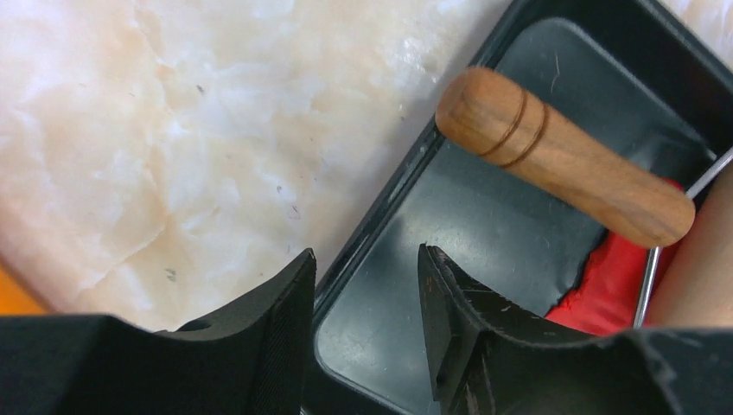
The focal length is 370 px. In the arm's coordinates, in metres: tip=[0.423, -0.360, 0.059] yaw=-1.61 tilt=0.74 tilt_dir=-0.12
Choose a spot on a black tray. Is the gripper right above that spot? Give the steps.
Black tray: pixel (604, 56)
Going straight down, the gripper lands at: (367, 238)
Gap right in the image ≈ 0.116 m
Gap up in the image ≈ 0.089 m
Image right, in the arm's axes = (cos(yaw), sin(yaw)) = (cos(-1.61), sin(-1.61)) = (-0.039, -0.999)
Image up, in the arm's axes = (-sin(yaw), cos(yaw)) = (0.999, -0.039)
Move = gap right × image right + gap up × image up = 0.116 × (-0.039, -0.999) + 0.089 × (0.999, -0.039) = (0.084, -0.119) m
Target = tip + move = (0.423, -0.360) + (0.084, -0.119) = (0.507, -0.479) m
Distance to move = √(0.084² + (-0.119)²) = 0.146 m
Lined up (within 0.02 m)? 0.146 ≥ 0.02, so no
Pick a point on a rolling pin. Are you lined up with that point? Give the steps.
Rolling pin: pixel (492, 117)
Going straight down, the gripper lands at: (367, 238)
Gap right in the image ≈ 0.040 m
Gap up in the image ≈ 0.053 m
Image right, in the arm's axes = (cos(yaw), sin(yaw)) = (cos(-1.61), sin(-1.61)) = (-0.039, -0.999)
Image up, in the arm's axes = (-sin(yaw), cos(yaw)) = (0.999, -0.039)
Move = gap right × image right + gap up × image up = 0.040 × (-0.039, -0.999) + 0.053 × (0.999, -0.039) = (0.051, -0.042) m
Target = tip + move = (0.423, -0.360) + (0.051, -0.042) = (0.474, -0.402) m
Distance to move = √(0.051² + (-0.042)²) = 0.066 m
Lined up (within 0.02 m)? 0.066 ≥ 0.02, so no
